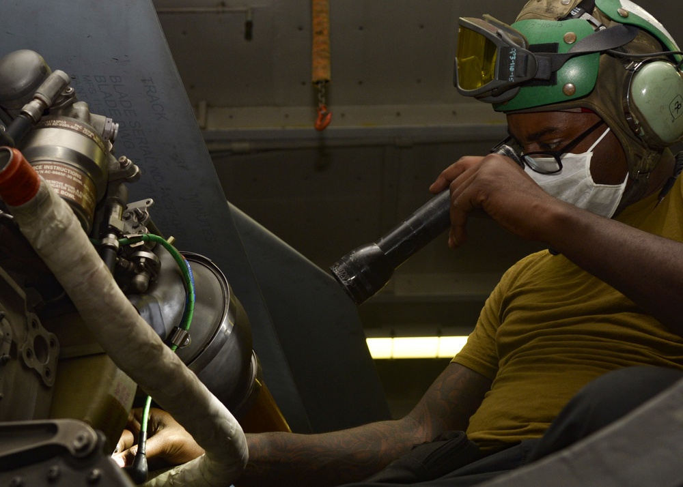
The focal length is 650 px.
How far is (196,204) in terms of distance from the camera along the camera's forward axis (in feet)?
4.52

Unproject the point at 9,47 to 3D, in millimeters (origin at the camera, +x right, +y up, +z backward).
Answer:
(-632, 375, -1239)

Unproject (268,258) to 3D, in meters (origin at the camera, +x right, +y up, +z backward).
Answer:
(-0.20, -0.04, -1.73)

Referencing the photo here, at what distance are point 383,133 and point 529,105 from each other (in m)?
1.54

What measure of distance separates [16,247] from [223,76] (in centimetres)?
190

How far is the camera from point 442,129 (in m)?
2.76

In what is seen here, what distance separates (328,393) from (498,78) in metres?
1.02

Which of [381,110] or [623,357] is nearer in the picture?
[623,357]

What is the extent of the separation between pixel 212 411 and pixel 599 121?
90cm

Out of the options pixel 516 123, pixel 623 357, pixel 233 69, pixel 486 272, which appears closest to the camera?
pixel 623 357

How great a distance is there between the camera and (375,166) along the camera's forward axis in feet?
9.64

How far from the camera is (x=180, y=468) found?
877mm

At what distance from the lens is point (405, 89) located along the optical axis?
2730 mm

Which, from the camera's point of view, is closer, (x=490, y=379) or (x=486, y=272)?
(x=490, y=379)

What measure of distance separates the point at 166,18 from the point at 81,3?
130 centimetres

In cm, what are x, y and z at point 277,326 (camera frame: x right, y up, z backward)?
(-17, -22, -175)

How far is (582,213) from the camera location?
1004mm

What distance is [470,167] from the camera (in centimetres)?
117

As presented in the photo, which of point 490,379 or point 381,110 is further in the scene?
point 381,110

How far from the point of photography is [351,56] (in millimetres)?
2605

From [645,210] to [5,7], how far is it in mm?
1276

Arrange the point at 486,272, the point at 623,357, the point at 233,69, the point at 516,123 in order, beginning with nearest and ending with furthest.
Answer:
the point at 623,357
the point at 516,123
the point at 233,69
the point at 486,272

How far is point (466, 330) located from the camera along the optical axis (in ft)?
11.7
